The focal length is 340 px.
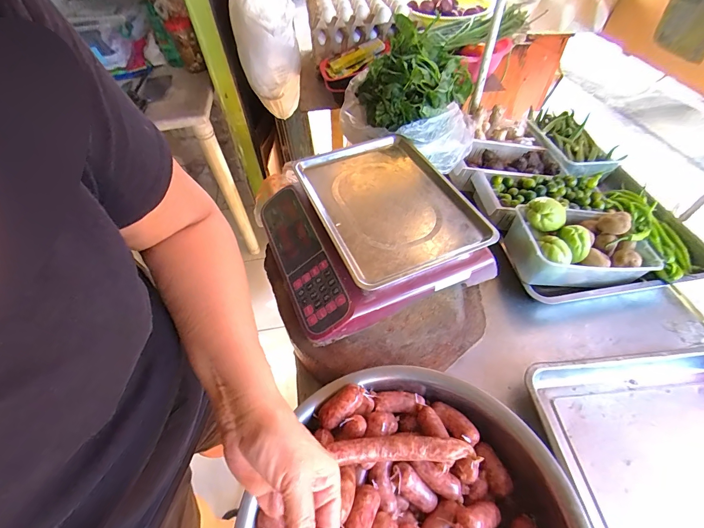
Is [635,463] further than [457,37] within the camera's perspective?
No

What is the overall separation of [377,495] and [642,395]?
0.472m

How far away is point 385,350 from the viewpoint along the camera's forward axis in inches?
21.05

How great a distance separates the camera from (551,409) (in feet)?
1.829

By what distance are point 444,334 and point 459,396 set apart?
0.101m

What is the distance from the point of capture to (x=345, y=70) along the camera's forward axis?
2.905 feet

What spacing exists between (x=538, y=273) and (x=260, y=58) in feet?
2.770

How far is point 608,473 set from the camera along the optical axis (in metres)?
0.497

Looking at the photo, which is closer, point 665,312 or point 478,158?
point 665,312

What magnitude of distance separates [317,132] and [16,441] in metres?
1.296

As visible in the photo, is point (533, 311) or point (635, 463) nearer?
point (635, 463)

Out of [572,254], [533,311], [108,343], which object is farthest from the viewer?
[533,311]

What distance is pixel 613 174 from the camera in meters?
0.870

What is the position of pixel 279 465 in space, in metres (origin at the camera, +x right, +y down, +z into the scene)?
(-0.052, 0.144, 0.245)

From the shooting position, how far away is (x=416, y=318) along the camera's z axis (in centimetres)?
56.4

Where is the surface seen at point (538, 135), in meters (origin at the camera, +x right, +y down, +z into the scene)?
(0.484, -0.334, 0.892)

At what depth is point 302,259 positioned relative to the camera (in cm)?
58.2

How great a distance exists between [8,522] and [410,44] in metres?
0.827

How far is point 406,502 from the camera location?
17.04 inches

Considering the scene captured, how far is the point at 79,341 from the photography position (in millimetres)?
187

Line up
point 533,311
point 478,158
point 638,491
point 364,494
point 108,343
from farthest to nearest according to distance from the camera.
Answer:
point 478,158 → point 533,311 → point 638,491 → point 364,494 → point 108,343

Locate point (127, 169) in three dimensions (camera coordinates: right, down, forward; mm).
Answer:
(-154, -64, 235)

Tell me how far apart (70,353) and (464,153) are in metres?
0.750
